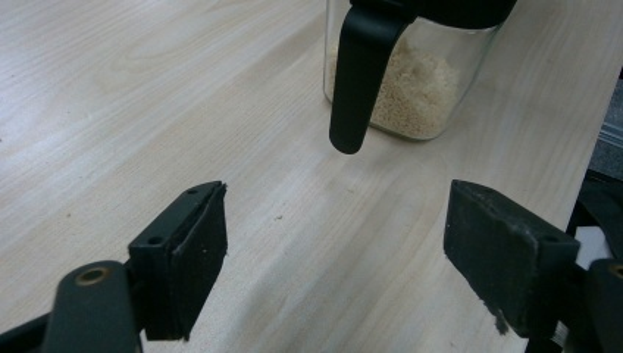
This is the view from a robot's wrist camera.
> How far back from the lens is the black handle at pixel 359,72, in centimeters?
11.3 centimeters.
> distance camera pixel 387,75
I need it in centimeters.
Around 14.3 centimeters.
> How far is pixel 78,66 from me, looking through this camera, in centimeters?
I'd estimate 20.1 centimeters.
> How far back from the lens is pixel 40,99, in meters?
Depth: 0.184 meters.
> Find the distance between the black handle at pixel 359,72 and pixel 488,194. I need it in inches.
That's roughly 2.3 inches.
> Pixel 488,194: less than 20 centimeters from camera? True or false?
True.
